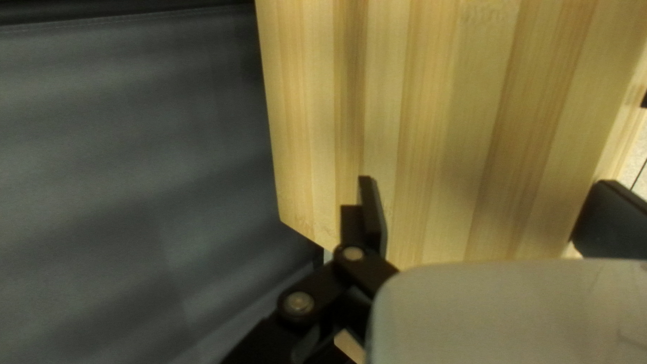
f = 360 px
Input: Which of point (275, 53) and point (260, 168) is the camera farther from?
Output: Point (260, 168)
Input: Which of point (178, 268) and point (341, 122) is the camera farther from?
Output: Point (178, 268)
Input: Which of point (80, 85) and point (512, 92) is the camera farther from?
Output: Point (80, 85)
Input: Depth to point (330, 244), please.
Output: 4.9 in
